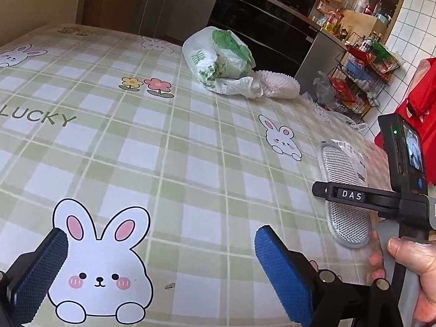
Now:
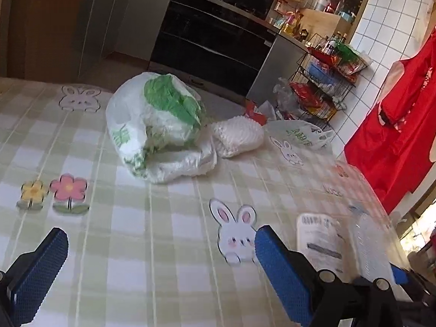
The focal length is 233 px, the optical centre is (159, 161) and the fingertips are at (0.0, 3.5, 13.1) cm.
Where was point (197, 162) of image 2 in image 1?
[250, 83]
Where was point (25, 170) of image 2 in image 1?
[123, 71]
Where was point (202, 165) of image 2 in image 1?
[253, 91]
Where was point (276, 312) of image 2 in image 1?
[313, 195]
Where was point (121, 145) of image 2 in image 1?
[198, 62]
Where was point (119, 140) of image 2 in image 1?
[196, 59]
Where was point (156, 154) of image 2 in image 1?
[220, 78]
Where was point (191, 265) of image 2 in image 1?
[247, 141]
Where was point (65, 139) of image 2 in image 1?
[151, 62]
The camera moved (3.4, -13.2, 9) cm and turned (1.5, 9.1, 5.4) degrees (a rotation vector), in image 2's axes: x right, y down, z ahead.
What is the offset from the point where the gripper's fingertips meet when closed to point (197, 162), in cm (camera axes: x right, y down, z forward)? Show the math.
Match in image 1: (250, 83)
Lens distortion: too large to triangulate
Depth ≈ 28.3 cm
Right of the camera = (x − centre x) × depth ÷ focal length = (197 − 159) × 28.3 ÷ 233 = 4.6 cm
Down from the camera = (y − centre y) × depth ÷ focal length = (162 − 161) × 28.3 ÷ 233 = 0.1 cm
From the fingertips = (right, down, depth) − fingertips = (4.6, 0.1, 28.3) − (0.0, 3.5, 13.1) = (4.6, -3.4, 15.2) cm
Between the fingers? no
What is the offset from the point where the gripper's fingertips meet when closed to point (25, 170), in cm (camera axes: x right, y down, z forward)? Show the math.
Match in image 1: (123, 71)
Lens distortion: too large to triangulate
Depth ≈ 23.7 cm
Right of the camera ≈ -15.4 cm
Down from the camera ≈ 1.0 cm
From the fingertips = (right, down, depth) − fingertips = (-15.4, 1.0, 23.7) − (0.0, 3.5, 13.1) = (-15.4, -2.5, 10.6) cm
Between the fingers? no
